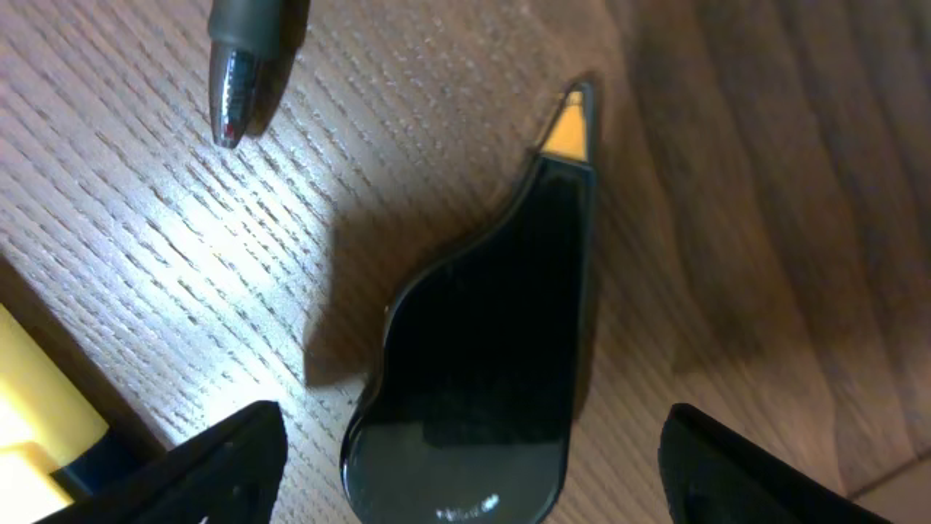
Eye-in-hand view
**How far vertically does the yellow highlighter sit from the gripper's forward line, in the gripper's own frame, in meters? Just the number. Use signs: + is down.**
0.004

**Does reaching the yellow highlighter mean moving the hand left or right?**
left

